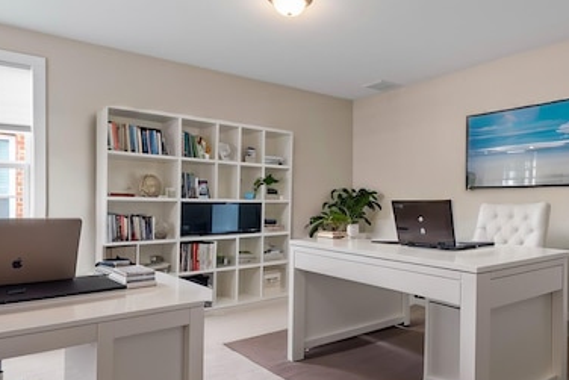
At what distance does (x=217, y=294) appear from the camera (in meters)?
4.45

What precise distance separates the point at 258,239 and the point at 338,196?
51.2 inches

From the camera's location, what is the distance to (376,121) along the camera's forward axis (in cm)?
530

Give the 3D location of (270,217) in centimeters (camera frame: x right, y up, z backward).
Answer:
(-13, -33, -501)

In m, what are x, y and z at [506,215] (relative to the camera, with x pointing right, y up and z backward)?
(1.75, -0.20, -3.03)

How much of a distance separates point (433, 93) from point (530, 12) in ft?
5.51

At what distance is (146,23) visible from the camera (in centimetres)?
357

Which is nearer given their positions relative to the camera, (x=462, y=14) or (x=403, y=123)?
(x=462, y=14)

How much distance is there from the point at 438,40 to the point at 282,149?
216cm

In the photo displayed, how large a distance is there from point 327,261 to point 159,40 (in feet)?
8.45

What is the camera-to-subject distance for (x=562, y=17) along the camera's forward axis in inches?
114

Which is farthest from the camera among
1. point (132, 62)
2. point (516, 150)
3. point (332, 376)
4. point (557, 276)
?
point (132, 62)

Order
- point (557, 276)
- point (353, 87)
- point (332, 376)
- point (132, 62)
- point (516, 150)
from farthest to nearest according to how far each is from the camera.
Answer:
point (353, 87), point (132, 62), point (516, 150), point (332, 376), point (557, 276)

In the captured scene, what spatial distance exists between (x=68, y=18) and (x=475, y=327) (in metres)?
3.62

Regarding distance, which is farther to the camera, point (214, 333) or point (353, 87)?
point (353, 87)

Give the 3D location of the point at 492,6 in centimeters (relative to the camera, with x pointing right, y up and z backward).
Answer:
(150, 131, -283)

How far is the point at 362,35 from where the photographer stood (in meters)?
3.50

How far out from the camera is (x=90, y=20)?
3.58 meters

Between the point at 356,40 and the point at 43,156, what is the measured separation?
2.78m

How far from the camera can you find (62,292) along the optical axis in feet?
5.39

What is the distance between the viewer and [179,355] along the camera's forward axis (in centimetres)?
164

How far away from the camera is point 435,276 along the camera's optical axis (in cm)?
176

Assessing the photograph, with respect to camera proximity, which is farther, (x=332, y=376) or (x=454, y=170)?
(x=454, y=170)
